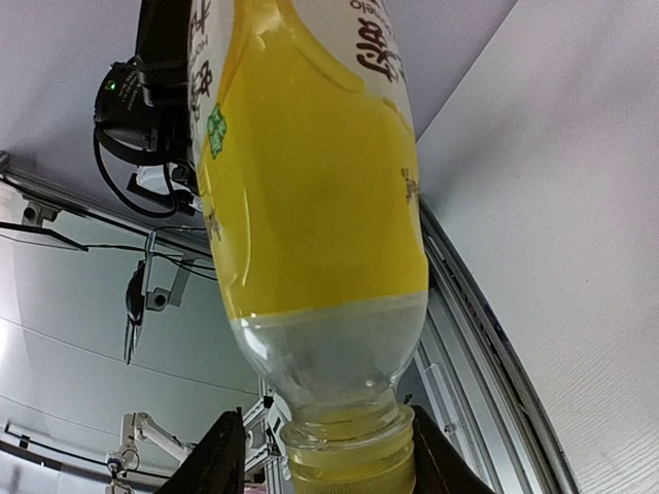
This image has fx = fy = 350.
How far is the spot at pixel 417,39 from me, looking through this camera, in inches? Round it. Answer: About 20 inches.
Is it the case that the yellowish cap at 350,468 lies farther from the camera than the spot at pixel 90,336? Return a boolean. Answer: False
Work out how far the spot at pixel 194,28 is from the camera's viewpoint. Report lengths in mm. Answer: About 74 millimeters.
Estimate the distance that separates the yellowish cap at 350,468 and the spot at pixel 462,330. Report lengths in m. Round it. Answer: About 0.36 meters.
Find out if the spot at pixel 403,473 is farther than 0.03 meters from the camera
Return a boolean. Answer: True
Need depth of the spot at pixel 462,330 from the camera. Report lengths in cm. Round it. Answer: About 38 centimeters.
